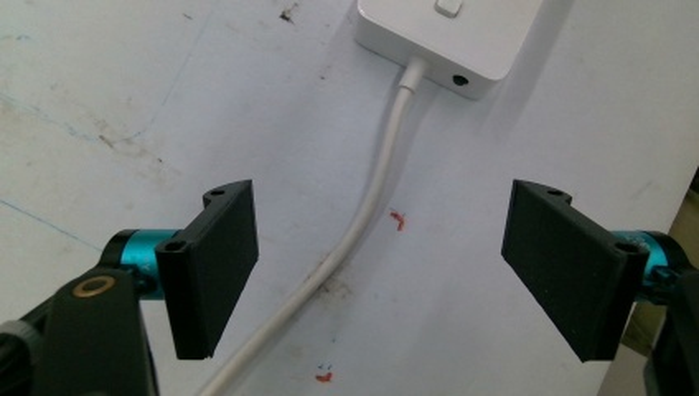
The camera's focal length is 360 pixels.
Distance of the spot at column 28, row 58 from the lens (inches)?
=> About 8.1 in.
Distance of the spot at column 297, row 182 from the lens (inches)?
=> About 8.1 in.
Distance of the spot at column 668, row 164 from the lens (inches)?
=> About 8.3 in.
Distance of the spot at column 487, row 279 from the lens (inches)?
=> About 8.0 in.
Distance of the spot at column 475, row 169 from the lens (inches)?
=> About 8.1 in.
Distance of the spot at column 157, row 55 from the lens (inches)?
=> About 8.2 in.
